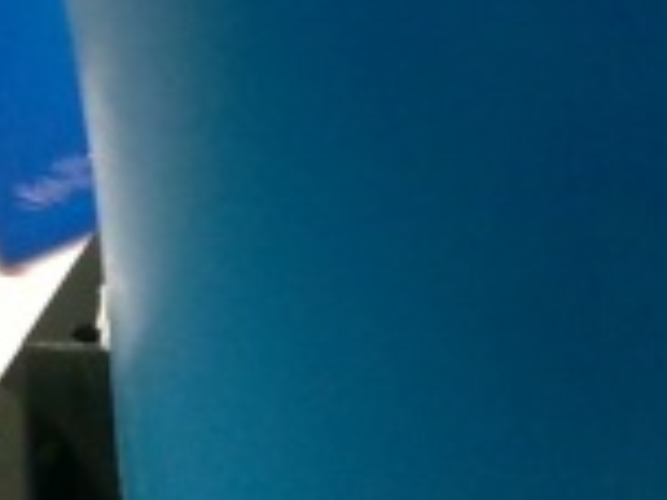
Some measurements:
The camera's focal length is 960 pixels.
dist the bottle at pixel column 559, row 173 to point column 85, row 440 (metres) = 0.055
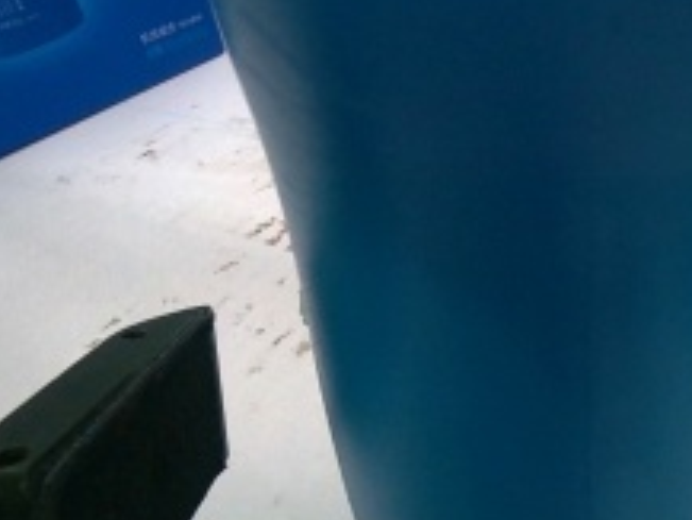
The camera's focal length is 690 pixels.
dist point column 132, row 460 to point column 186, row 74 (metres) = 0.432
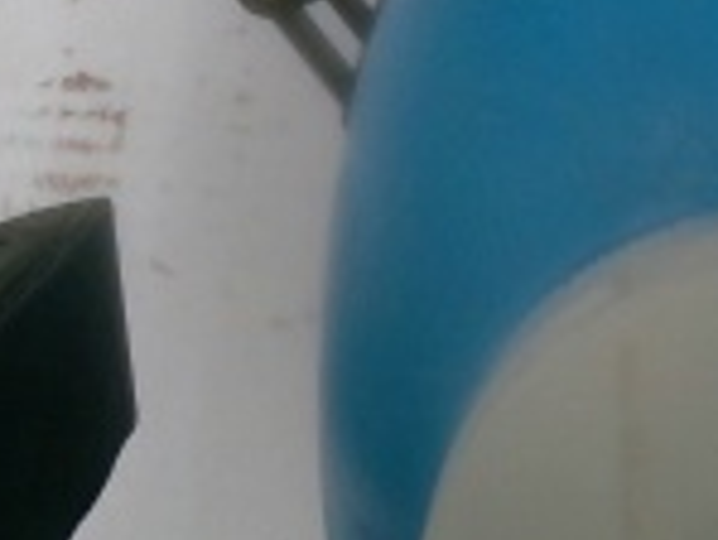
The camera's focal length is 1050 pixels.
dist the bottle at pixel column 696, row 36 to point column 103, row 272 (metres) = 0.073
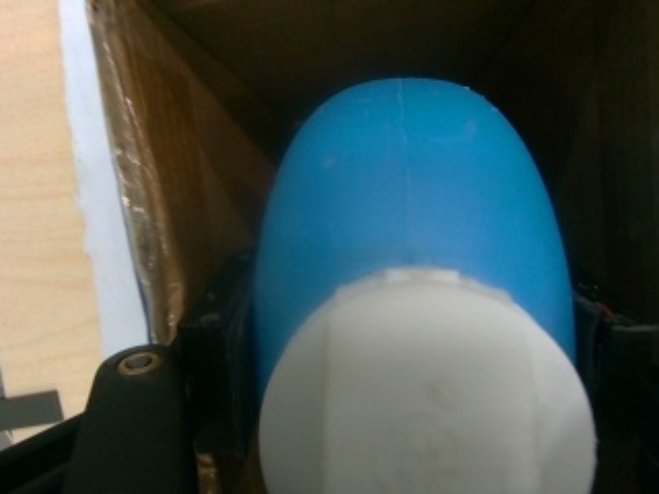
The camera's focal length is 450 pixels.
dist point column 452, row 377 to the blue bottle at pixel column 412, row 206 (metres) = 0.024
